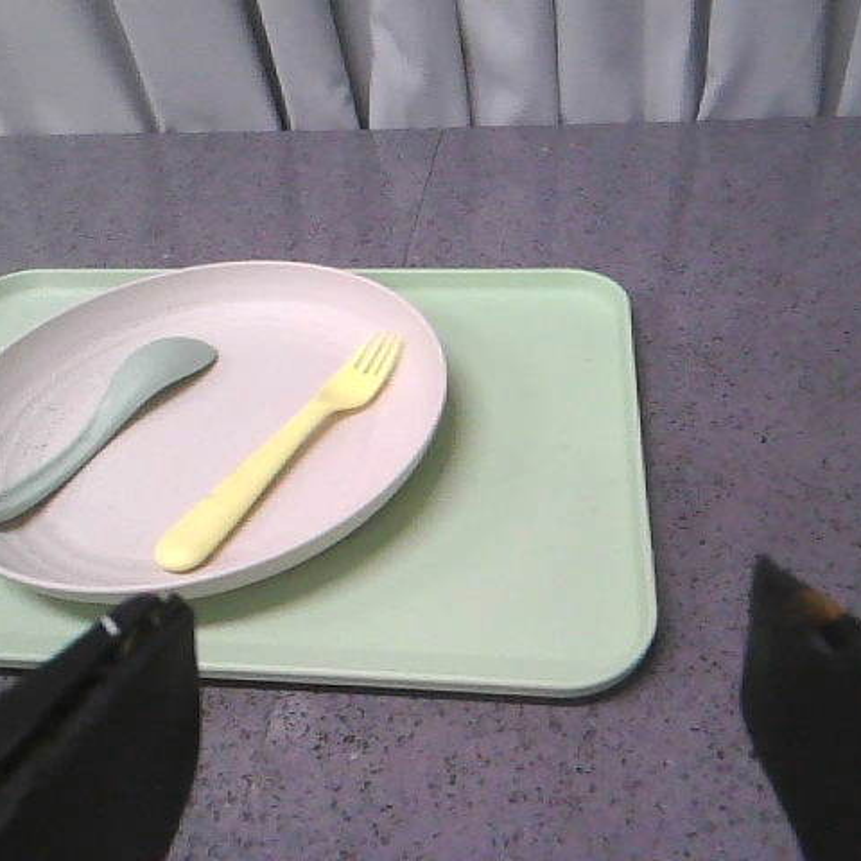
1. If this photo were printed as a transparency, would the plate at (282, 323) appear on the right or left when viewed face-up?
left
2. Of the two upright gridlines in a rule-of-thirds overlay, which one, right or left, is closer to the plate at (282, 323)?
left
